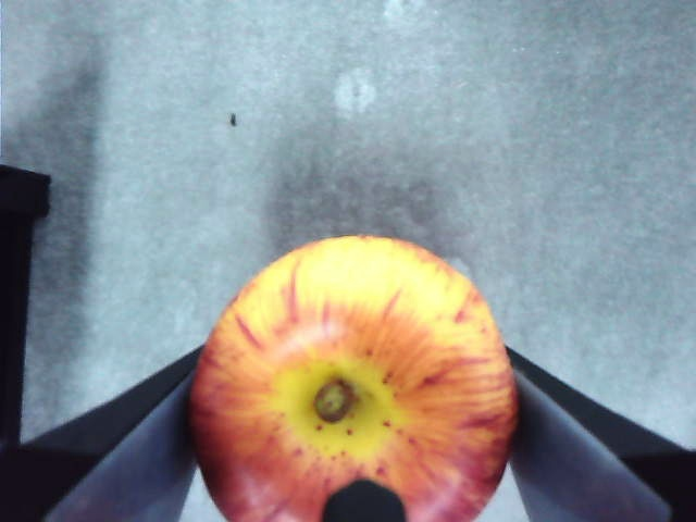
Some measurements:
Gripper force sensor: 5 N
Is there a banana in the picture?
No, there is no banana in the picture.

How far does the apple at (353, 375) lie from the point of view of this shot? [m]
0.09 m

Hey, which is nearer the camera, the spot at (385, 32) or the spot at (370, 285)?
the spot at (370, 285)

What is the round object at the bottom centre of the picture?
It is a red and yellow apple.

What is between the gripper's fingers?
A red and yellow apple

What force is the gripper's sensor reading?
The gripper's force sensor reads 5 N.

